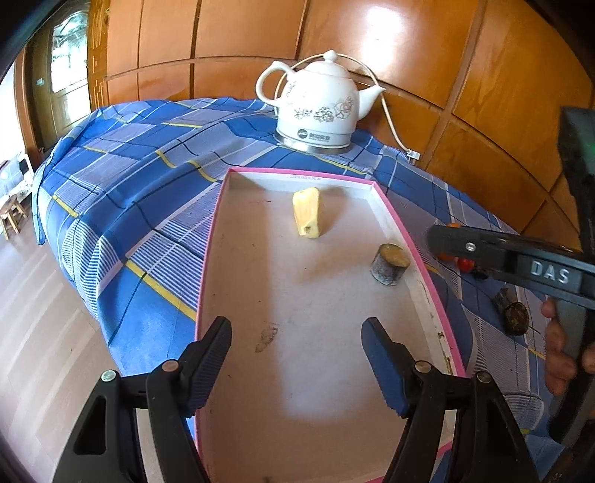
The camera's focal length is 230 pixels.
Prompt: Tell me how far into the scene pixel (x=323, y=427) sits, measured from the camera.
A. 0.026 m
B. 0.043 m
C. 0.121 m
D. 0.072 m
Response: C

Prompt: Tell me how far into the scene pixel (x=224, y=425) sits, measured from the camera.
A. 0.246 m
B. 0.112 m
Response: B

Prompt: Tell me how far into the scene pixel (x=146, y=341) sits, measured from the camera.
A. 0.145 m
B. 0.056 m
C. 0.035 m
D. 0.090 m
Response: A

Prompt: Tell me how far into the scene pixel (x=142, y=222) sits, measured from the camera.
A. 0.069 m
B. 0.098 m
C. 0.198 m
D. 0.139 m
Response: C

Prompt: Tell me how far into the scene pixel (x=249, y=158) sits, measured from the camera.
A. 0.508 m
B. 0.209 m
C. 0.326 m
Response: C

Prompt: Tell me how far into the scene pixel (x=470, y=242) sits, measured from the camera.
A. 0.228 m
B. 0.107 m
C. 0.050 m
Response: B

